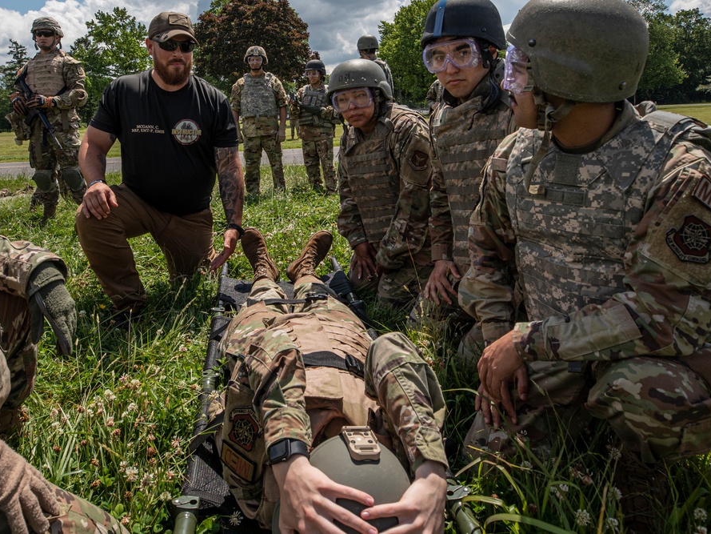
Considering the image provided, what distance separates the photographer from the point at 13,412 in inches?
107

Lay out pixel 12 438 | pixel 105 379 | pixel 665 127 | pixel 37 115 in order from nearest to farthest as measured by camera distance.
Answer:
pixel 665 127, pixel 12 438, pixel 105 379, pixel 37 115

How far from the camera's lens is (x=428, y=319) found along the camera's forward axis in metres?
3.66

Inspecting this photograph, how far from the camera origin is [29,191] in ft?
34.2

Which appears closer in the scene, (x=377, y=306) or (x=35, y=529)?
(x=35, y=529)

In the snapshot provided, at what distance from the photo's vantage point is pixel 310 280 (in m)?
4.18

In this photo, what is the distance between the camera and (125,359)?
348 cm

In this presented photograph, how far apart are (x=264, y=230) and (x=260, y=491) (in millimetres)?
4106

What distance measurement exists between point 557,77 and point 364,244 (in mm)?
2764

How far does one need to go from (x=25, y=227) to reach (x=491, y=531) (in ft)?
20.8

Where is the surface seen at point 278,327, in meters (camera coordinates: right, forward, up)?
(-0.43, 3.20, -0.33)

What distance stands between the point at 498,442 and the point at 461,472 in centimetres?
23

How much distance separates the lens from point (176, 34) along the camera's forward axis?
432cm

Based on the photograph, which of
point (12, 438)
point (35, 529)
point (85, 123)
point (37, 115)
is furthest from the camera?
point (85, 123)

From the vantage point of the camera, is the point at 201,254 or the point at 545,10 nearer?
the point at 545,10

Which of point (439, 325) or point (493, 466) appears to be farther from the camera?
point (439, 325)

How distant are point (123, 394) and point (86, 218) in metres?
1.86

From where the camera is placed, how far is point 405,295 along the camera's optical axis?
454 centimetres

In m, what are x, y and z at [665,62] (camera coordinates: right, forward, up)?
(26.37, 49.33, 17.33)

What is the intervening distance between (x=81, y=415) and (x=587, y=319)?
7.60ft

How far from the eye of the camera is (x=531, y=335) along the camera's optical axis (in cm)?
230

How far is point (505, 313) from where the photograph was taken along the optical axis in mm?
2827

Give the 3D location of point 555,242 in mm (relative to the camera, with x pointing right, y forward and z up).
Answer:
(850, 2462, 105)
